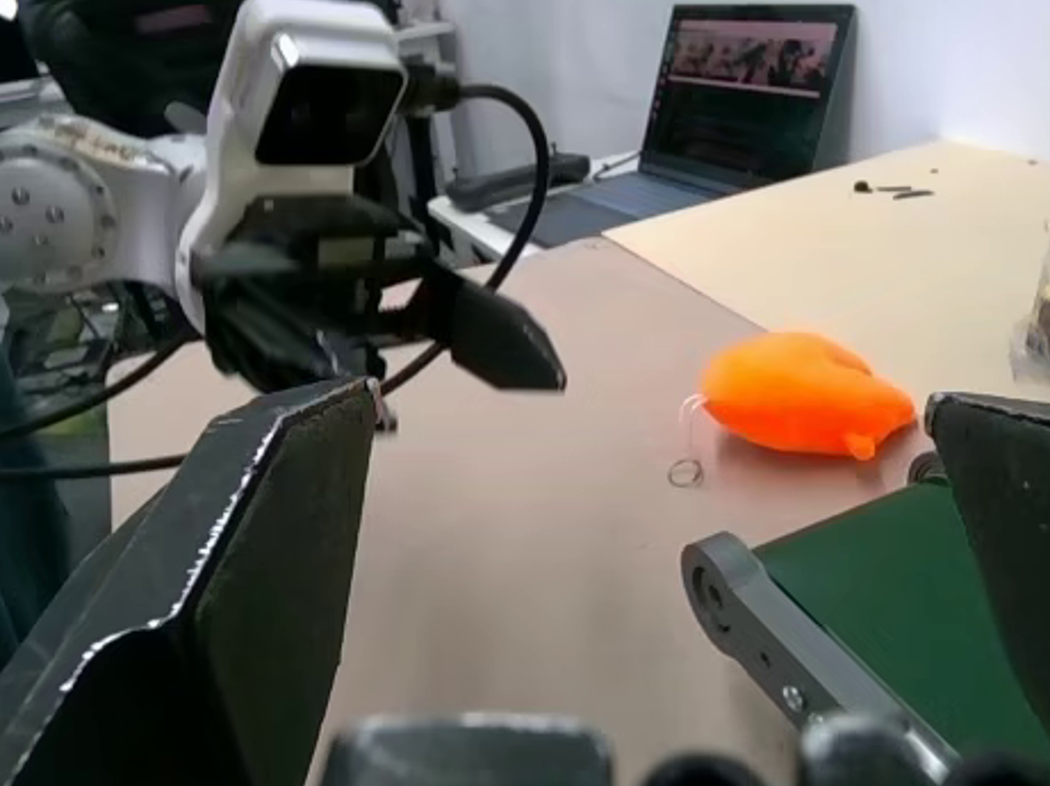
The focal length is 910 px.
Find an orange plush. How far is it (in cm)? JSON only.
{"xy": [791, 393], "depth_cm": 41.6}
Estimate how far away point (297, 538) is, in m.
0.074
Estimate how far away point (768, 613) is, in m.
0.265
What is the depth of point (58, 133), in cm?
31.8
